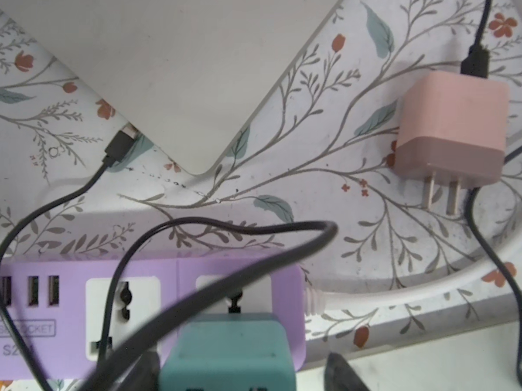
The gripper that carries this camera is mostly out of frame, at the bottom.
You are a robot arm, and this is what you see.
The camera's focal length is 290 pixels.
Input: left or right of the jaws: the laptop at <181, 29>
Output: Left
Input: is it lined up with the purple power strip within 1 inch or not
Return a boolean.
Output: False
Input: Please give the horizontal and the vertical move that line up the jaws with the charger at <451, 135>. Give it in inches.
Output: Right by 3.8 inches, up by 2.1 inches
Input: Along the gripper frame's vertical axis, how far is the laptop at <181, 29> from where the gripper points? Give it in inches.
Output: Up by 3.8 inches
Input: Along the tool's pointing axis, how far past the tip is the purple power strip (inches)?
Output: 1.3 inches
